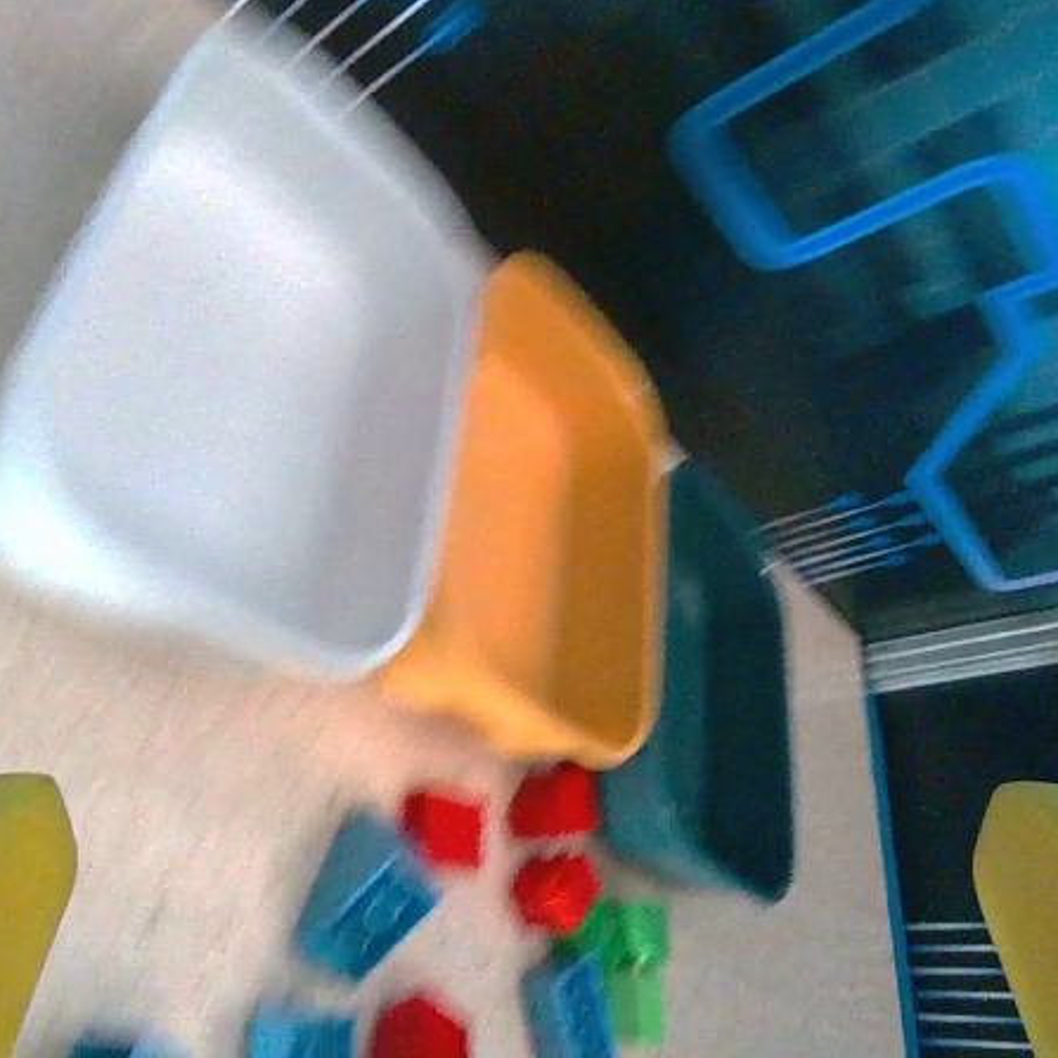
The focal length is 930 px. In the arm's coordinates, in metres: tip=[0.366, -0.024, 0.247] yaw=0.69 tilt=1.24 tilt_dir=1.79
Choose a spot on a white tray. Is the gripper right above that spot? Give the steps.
White tray: pixel (226, 396)
Spot straight below the gripper: left of the picture
Error right in the picture: about 0.092 m
Error up in the picture: about 0.209 m
Picture right, in the arm's axes = (cos(yaw), sin(yaw)) = (cos(0.69), sin(0.69)) = (0.771, 0.637)
Picture up, in the arm's axes = (-sin(yaw), cos(yaw)) = (-0.637, 0.771)
Move = error right * picture right + error up * picture up = 0.092 * (0.771, 0.637) + 0.209 * (-0.637, 0.771) = (-0.062, 0.220) m
New position = tip + move = (0.366, -0.024) + (-0.062, 0.220) = (0.304, 0.196) m
Length of the move = sqrt((-0.062)^2 + 0.220^2) = 0.229 m
Lined up (within 0.02 m)? 0.229 >= 0.02, so no
